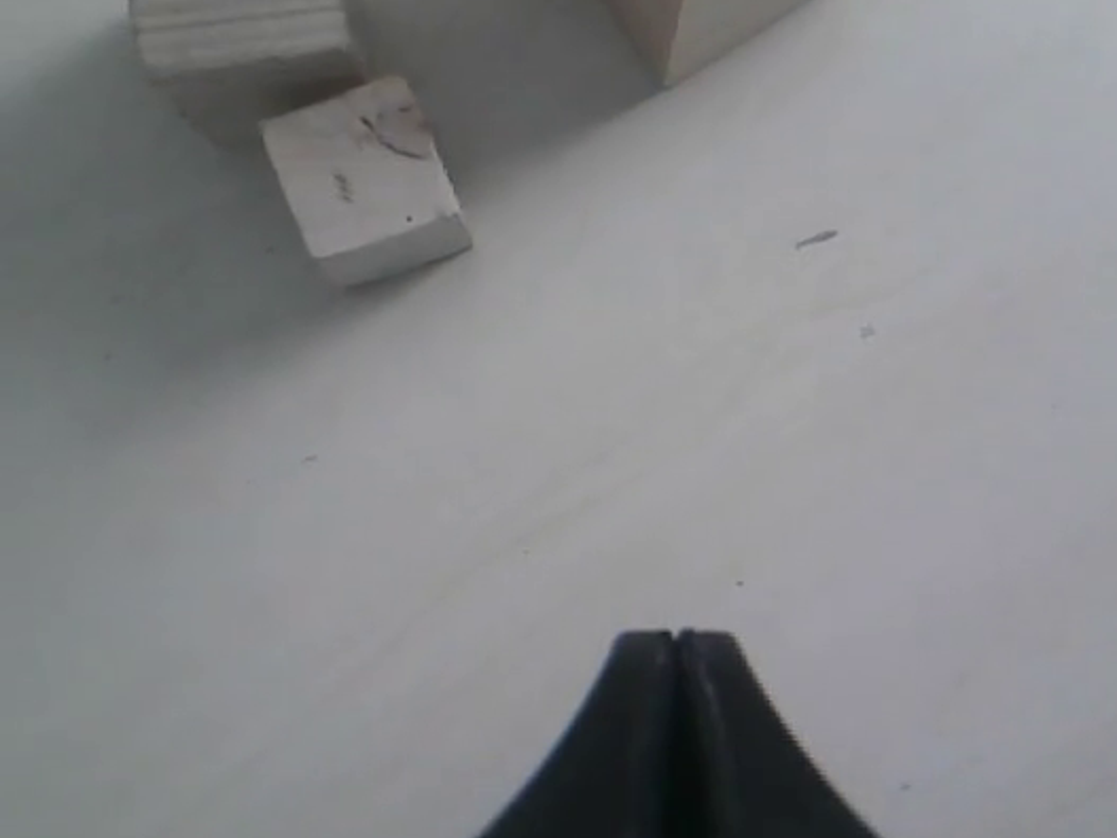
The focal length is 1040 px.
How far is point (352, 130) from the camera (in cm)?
27.2
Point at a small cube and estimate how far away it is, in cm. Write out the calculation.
Location: (355, 155)
Edges: (333, 100), (400, 272)
Apparent size = sqrt((400 - 333)^2 + (272 - 100)^2) = 185 px
True size ≈ 4.9 cm
Depth = focal length * true size / apparent size = 1040 * 4.9 / 185 = 27.5 cm
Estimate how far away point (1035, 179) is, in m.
0.330
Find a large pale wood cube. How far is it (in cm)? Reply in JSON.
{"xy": [685, 18], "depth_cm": 27.5}
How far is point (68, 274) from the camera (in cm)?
30.1
